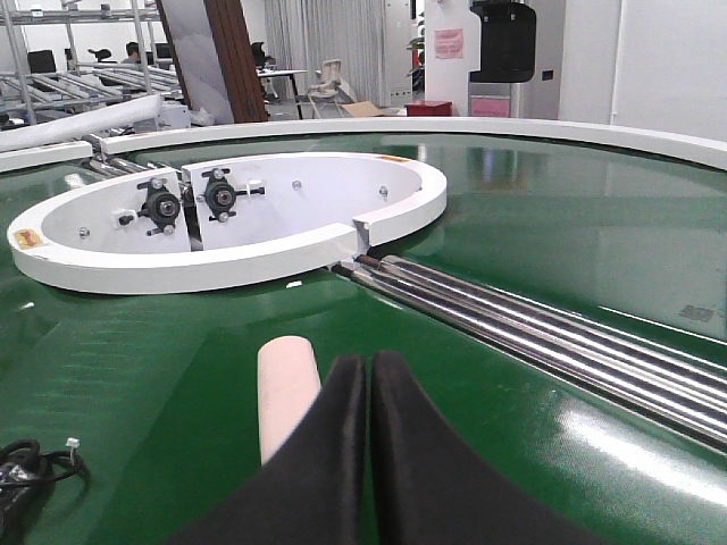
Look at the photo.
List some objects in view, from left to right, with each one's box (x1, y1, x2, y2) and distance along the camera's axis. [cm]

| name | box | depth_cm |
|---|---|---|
| white paper roll | [0, 95, 162, 152] | 187.2 |
| black cable | [0, 439, 86, 491] | 35.7 |
| black metal valve | [137, 178, 182, 236] | 102.5 |
| black metal valve | [202, 168, 265, 223] | 110.5 |
| white paper roll | [258, 336, 320, 463] | 34.8 |
| silver metal rod | [351, 268, 727, 448] | 38.8 |

